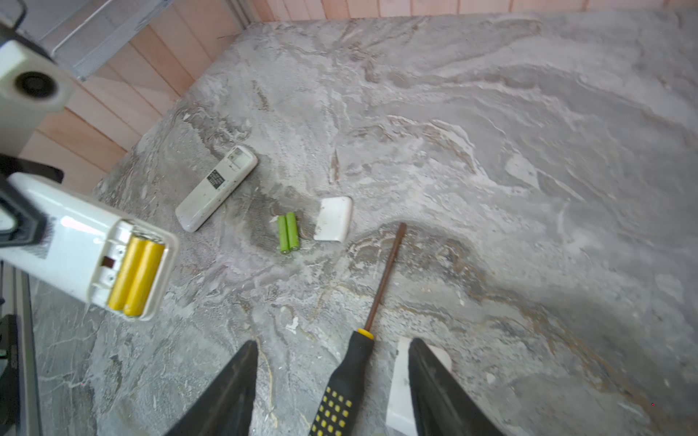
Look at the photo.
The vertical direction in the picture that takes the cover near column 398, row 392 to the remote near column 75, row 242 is up.
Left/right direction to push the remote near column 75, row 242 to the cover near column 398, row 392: right.
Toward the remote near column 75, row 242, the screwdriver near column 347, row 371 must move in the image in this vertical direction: up.
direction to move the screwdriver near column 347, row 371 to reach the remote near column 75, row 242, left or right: left
